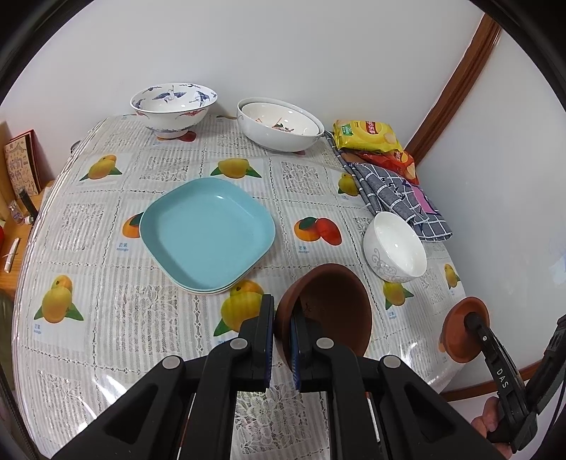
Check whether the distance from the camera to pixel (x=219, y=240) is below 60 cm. yes
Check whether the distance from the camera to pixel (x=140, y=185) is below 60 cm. yes
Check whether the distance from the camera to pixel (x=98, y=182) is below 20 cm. no
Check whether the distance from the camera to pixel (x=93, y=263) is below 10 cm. no
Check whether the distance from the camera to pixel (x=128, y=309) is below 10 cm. no
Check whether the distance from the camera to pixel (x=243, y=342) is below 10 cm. yes
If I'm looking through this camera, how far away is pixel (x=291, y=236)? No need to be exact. Maybe 31 cm.
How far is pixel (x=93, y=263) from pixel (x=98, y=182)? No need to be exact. The distance is about 15 cm.
